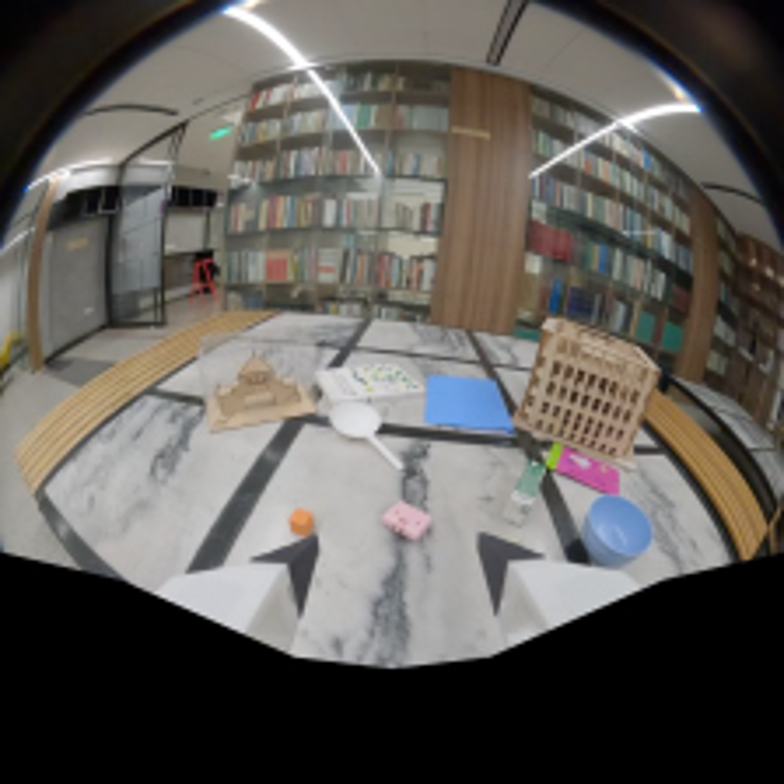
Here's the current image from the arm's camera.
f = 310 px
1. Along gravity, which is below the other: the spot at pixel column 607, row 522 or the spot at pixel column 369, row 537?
the spot at pixel column 369, row 537
